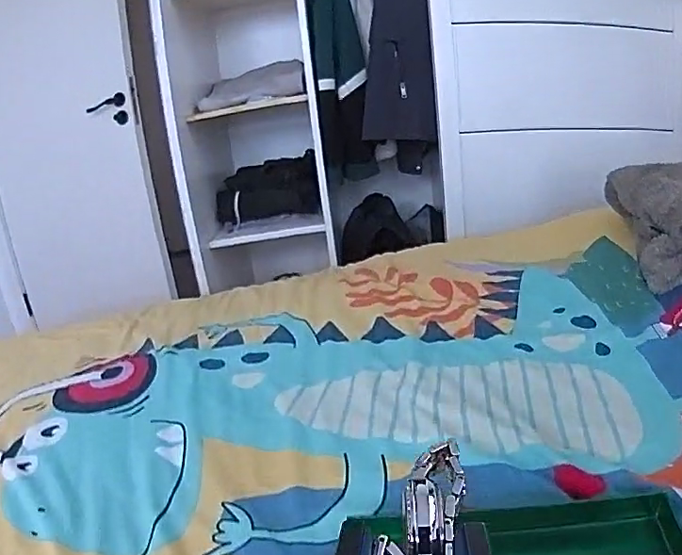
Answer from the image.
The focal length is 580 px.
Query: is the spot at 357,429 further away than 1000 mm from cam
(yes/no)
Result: no
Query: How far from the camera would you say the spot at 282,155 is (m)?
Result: 1.959 m
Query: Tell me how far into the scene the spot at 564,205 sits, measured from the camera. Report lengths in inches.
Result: 59.8 in
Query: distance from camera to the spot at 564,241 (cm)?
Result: 112.7 cm
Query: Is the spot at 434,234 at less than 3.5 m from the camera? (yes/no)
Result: yes
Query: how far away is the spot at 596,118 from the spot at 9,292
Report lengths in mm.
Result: 2352 mm
